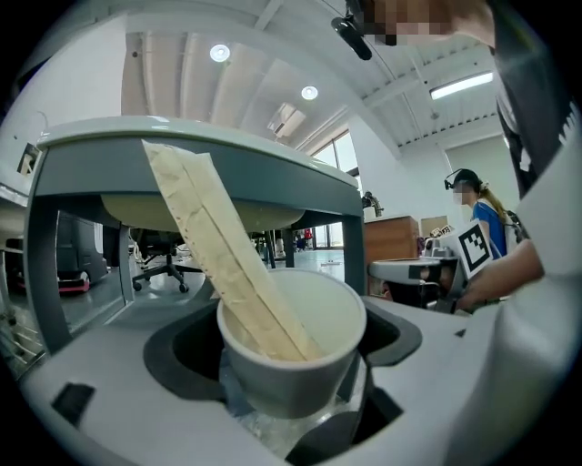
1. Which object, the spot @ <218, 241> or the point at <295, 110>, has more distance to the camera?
The point at <295, 110>
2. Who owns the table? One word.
Unknown
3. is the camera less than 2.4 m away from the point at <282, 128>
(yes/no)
No
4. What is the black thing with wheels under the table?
An office chair
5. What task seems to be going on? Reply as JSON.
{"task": "handling a cup with a long paper packet in it"}
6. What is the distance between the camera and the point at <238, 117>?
Around 4.57 m
